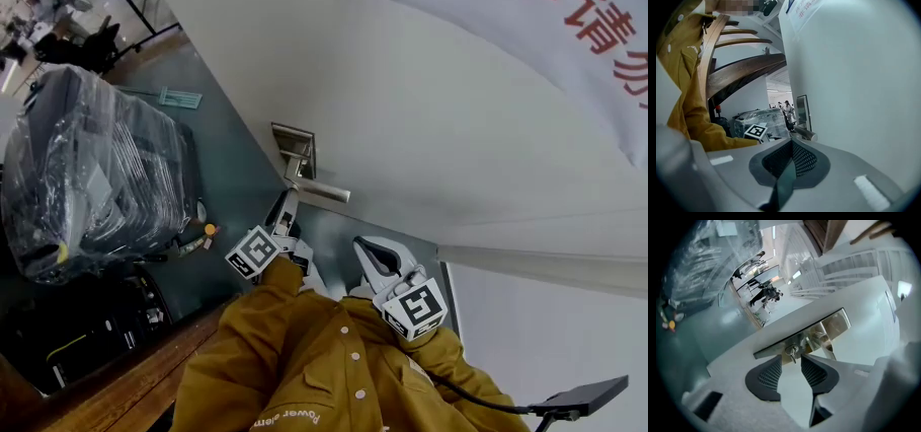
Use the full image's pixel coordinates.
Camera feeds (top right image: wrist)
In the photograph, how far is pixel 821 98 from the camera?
0.181 meters

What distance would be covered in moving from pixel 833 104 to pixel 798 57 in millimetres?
226

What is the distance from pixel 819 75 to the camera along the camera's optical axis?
0.566 ft

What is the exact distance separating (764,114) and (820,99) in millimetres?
812

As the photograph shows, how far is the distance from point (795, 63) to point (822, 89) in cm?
18.2

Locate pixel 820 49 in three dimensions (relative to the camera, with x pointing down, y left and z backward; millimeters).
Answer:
(-160, -86, -144)

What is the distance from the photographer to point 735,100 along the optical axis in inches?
59.71

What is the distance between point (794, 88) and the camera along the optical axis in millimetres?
315

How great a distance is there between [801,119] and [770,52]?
335.6 cm

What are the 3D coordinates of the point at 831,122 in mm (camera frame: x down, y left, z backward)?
(45, -116, -160)

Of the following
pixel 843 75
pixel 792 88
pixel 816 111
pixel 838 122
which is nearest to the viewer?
pixel 843 75

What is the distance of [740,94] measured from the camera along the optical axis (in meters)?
1.641

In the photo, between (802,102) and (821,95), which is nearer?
(821,95)

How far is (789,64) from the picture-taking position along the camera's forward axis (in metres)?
0.318

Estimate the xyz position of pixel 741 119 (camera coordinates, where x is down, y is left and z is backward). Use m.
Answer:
(0.171, 0.587, -0.740)

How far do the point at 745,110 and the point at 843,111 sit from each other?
208.8 centimetres

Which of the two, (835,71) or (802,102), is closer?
(835,71)

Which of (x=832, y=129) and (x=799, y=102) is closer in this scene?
(x=832, y=129)

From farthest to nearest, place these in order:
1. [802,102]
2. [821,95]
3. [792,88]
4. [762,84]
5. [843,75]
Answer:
[762,84]
[792,88]
[802,102]
[821,95]
[843,75]

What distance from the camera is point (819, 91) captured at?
0.598 ft

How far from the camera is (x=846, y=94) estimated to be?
11.4 cm

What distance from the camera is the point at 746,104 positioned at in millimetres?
1767

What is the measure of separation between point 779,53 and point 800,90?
4.873 feet
